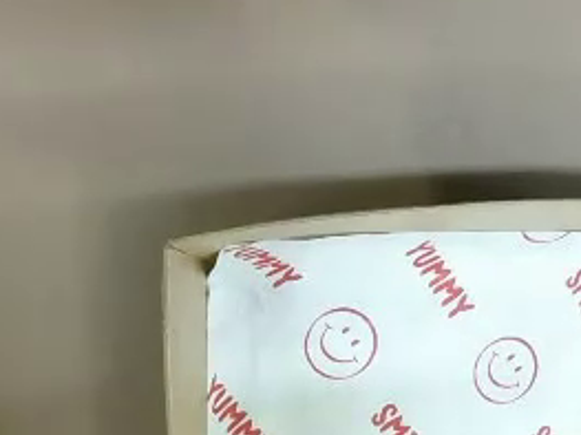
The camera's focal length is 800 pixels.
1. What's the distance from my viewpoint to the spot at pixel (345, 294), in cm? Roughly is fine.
The spot at pixel (345, 294) appears at a camera distance of 20 centimeters.
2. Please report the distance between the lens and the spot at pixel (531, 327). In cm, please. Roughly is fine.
Measured from the camera, the spot at pixel (531, 327) is 21 centimeters away.
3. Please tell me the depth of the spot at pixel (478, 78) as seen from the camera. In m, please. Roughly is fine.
In camera coordinates, the spot at pixel (478, 78) has a depth of 0.20 meters.
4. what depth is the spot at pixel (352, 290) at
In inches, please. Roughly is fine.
Along the camera's viewing axis, the spot at pixel (352, 290) is 8 inches out.
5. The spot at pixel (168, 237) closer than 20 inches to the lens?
yes
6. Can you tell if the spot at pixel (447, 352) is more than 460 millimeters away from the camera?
no
